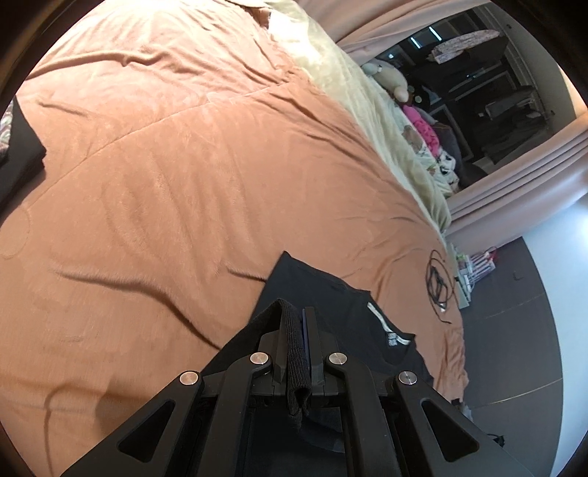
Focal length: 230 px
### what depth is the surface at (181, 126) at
about 23.4 cm

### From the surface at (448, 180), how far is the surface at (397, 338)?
about 154.6 cm

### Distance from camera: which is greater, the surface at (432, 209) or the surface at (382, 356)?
the surface at (432, 209)

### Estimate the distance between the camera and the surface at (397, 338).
about 37.1 cm

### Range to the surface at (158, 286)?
about 15.3 cm

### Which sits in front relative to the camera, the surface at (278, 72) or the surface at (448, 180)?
the surface at (278, 72)

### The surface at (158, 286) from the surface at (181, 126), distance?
about 21.4 cm

